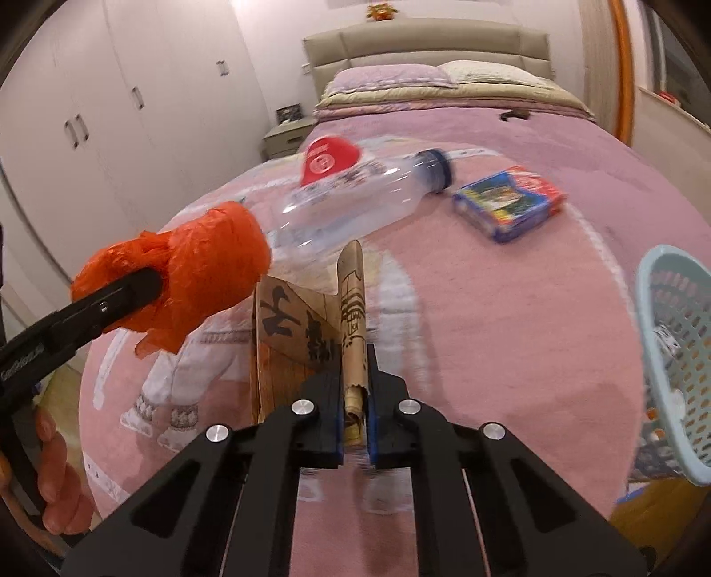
* **more distant: the spot at (506, 118) or the spot at (226, 261):** spot at (506, 118)
* **the spot at (455, 245) depth (metres):** 0.19
* **proximity winner the spot at (140, 197) vs the spot at (269, 369):** spot at (269, 369)
* **farther of the spot at (272, 496) and the spot at (387, 203):** spot at (387, 203)
* **true distance the spot at (269, 369) to the spot at (506, 118) (metres):** 1.39
